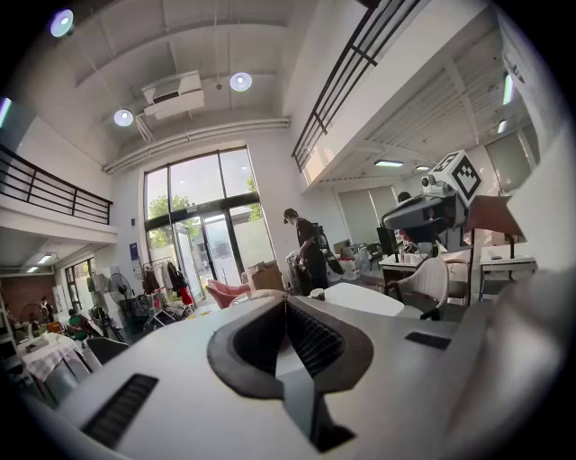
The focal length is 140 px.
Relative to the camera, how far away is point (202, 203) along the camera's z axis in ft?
11.334

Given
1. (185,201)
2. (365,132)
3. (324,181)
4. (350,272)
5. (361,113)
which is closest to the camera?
(361,113)

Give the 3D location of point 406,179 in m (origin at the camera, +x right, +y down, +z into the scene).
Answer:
(6.011, -2.547, 5.125)

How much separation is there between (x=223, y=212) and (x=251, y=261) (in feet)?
5.214

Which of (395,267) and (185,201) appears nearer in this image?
(395,267)

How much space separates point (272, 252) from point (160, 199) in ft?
12.505

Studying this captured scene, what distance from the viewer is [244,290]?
239.8cm

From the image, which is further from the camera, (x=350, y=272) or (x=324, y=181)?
(x=324, y=181)

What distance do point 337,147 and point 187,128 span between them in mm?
4455

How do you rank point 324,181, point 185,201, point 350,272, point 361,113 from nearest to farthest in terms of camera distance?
point 361,113, point 350,272, point 185,201, point 324,181

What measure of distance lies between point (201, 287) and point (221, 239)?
174.5 cm

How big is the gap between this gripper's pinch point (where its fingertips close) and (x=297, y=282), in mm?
3018

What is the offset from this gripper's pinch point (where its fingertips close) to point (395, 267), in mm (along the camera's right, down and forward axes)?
(1565, 467, 1463)

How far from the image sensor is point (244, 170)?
3897 mm

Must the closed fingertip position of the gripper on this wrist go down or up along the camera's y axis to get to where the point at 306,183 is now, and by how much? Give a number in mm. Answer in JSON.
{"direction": "up", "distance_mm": 1314}

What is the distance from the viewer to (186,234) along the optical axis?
3.662 m

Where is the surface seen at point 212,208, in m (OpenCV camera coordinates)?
(-1.991, -0.609, 3.505)

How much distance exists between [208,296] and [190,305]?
2.522 ft

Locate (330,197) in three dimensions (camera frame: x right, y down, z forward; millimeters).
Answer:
(1487, -1079, 4162)

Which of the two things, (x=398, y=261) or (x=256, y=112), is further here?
(x=256, y=112)

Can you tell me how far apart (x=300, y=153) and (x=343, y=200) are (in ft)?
6.873

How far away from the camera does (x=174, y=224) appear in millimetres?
3201

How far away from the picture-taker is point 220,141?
3.537m

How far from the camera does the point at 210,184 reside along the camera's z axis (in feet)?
11.921

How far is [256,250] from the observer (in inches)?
144.96

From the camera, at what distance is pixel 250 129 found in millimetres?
3676

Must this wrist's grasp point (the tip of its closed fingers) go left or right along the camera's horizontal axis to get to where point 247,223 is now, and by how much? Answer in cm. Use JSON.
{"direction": "left", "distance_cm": 103.2}
